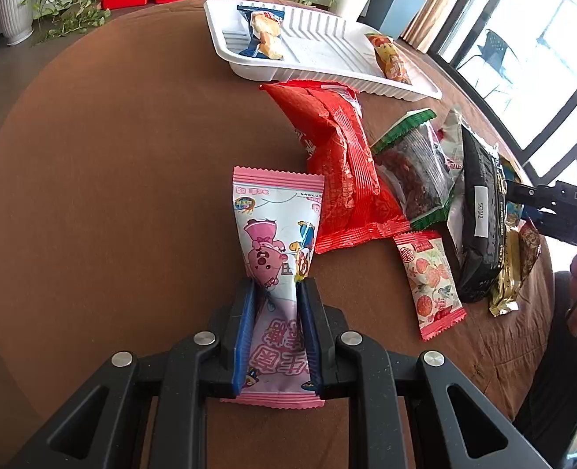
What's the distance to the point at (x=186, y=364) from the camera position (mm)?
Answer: 65 mm
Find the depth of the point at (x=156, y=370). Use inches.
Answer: 2.6 in
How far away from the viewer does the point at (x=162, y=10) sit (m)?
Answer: 0.281 m
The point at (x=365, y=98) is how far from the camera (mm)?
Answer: 289 mm
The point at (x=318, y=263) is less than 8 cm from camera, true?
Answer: no
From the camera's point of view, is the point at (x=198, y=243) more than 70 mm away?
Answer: yes
